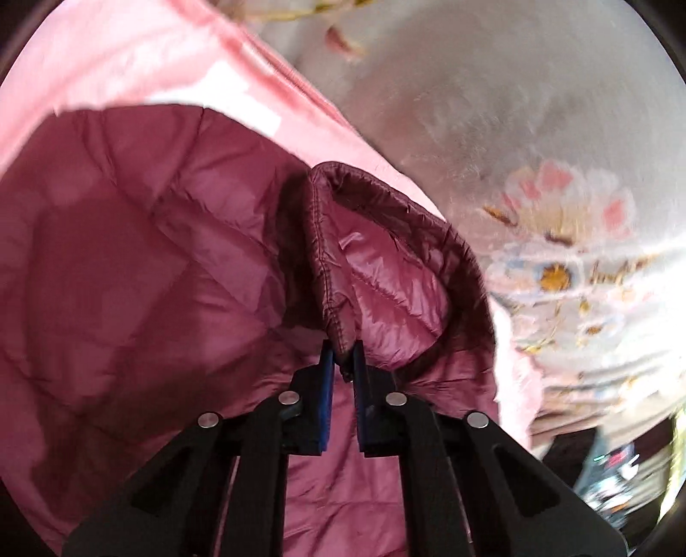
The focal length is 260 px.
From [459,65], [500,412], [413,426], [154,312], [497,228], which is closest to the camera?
[413,426]

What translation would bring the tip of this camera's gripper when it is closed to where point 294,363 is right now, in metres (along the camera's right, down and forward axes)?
(-0.026, 0.012, 0.007)

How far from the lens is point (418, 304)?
0.754ft

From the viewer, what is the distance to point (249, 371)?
0.388 feet

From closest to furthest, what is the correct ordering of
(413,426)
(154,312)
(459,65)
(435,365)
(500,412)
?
(413,426) → (154,312) → (459,65) → (435,365) → (500,412)

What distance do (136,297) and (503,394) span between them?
1.948ft

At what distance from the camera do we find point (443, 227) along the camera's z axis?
215 millimetres

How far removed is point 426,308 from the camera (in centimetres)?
23.7

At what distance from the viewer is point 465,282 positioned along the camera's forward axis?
9.84 inches

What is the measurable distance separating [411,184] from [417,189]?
1.1 cm

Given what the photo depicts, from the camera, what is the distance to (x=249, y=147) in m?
0.134

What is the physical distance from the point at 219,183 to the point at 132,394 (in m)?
0.111

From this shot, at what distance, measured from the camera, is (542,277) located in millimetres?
364

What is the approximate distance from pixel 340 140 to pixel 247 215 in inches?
6.26

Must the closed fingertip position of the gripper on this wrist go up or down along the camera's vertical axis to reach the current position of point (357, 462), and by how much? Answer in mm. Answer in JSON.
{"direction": "down", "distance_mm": 92}

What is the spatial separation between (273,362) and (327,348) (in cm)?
3.3

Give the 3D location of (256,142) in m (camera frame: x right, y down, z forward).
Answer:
(-0.052, -0.082, 0.138)

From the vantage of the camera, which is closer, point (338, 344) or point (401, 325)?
point (338, 344)

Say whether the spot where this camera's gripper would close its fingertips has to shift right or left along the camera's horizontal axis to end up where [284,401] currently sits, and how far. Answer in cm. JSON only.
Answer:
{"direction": "left", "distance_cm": 1.8}

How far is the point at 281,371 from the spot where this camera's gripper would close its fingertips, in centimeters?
3.5

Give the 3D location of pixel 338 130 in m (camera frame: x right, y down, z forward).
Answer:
(-0.005, -0.153, 0.241)

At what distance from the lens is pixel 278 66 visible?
18.6 centimetres

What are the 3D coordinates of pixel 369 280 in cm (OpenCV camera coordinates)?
(2.0, 0.1, 19.8)

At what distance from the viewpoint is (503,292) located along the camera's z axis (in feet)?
1.474

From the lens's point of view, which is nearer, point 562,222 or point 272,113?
point 272,113

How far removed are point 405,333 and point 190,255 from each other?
0.172 m

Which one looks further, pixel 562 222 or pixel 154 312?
pixel 562 222
